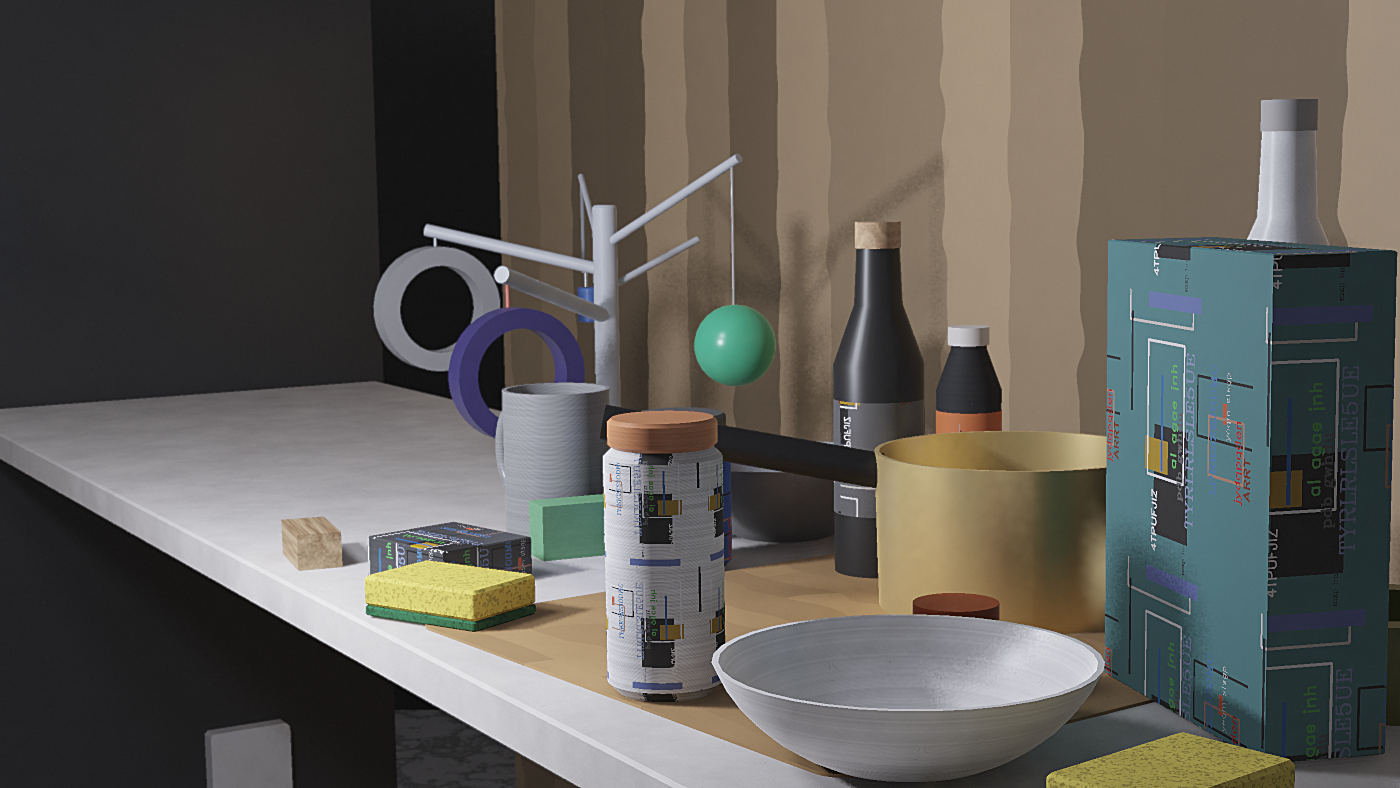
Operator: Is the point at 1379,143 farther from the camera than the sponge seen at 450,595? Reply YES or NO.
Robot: YES.
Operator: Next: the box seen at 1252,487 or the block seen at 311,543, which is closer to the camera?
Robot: The box is nearer the lens.
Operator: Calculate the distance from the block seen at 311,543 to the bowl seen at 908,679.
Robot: It's about 0.54 m.
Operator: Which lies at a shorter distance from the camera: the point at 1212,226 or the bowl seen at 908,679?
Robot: It looks like the bowl seen at 908,679 is nearer.
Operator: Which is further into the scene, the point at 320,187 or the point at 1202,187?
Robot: Looks like the point at 320,187.
